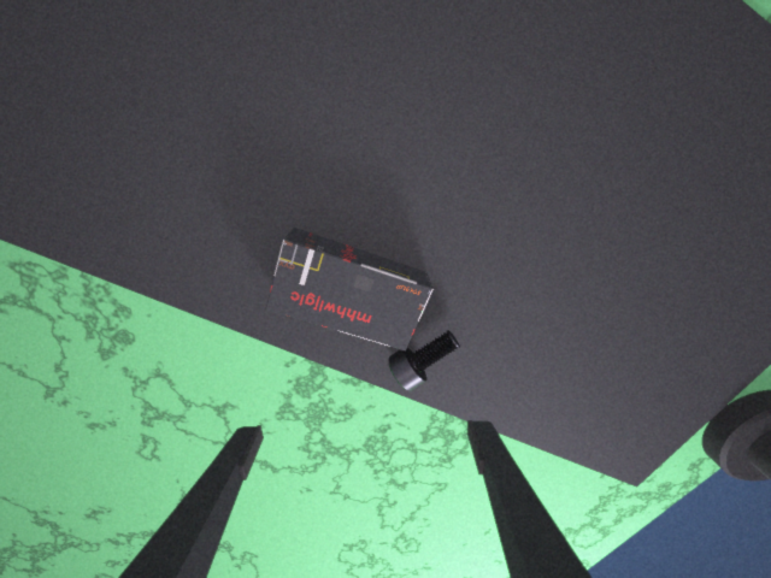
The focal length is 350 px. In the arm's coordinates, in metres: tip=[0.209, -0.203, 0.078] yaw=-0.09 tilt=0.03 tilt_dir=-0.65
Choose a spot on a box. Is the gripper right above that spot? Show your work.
Box: pixel (348, 289)
Going straight down, the gripper lands at: (368, 298)
Error right in the picture ≈ -0.013 m
Error up in the picture ≈ 0.007 m
Picture right, in the arm's axes = (cos(yaw), sin(yaw)) = (cos(-0.09), sin(-0.09)) = (0.996, -0.090)
Picture up, in the arm's axes = (-sin(yaw), cos(yaw)) = (0.090, 0.996)
Move = error right × picture right + error up × picture up = -0.013 × (0.996, -0.090) + 0.007 × (0.090, 0.996) = (-0.012, 0.008) m
New position = tip + move = (0.209, -0.203) + (-0.012, 0.008) = (0.197, -0.195) m
Distance to move = √((-0.012)² + 0.008²) = 0.014 m
Lined up (within 0.02 m)? 0.014 < 0.02, so yes
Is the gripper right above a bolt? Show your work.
Bolt: pixel (418, 361)
Going straight down, the gripper lands at: (368, 298)
Error right in the picture ≈ 0.033 m
Error up in the picture ≈ -0.058 m
Picture right, in the arm's axes = (cos(yaw), sin(yaw)) = (cos(-0.09), sin(-0.09)) = (0.996, -0.090)
Picture up, in the arm's axes = (-sin(yaw), cos(yaw)) = (0.090, 0.996)
Move = error right × picture right + error up × picture up = 0.033 × (0.996, -0.090) + (-0.058) × (0.090, 0.996) = (0.028, -0.061) m
New position = tip + move = (0.209, -0.203) + (0.028, -0.061) = (0.237, -0.264) m
Distance to move = √(0.028² + (-0.061)²) = 0.067 m
Lined up (within 0.02 m)? 0.067 ≥ 0.02, so no
